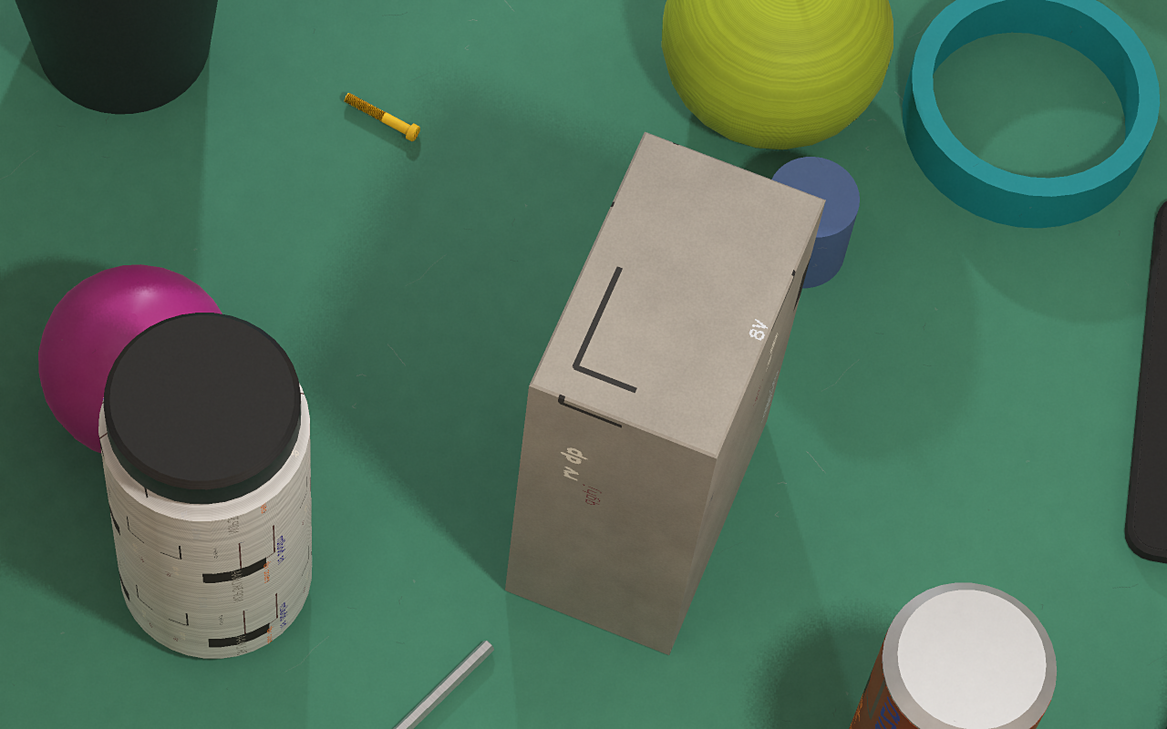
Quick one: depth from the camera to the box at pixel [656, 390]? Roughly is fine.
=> 103cm
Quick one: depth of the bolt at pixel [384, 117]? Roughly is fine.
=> 124cm
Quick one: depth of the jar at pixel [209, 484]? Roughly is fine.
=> 103cm
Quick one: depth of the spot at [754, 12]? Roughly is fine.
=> 119cm
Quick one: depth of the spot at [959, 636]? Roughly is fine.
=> 103cm
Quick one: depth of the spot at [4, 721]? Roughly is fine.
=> 114cm
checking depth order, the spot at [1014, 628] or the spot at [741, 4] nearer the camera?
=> the spot at [1014, 628]
